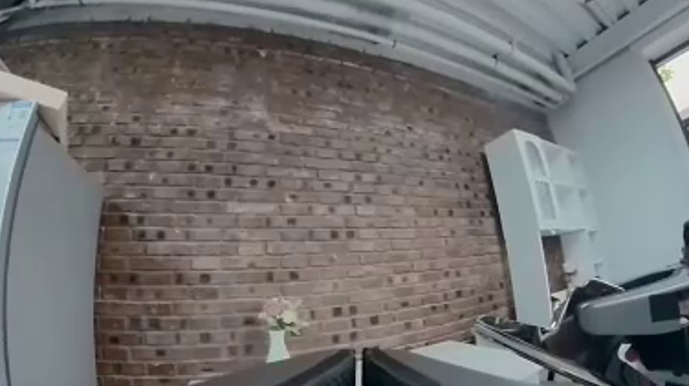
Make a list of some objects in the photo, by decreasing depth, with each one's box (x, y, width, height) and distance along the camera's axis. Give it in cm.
white cabinet: [486, 130, 117, 196], 166.4 cm
white flower vase: [266, 329, 24, 33], 95.3 cm

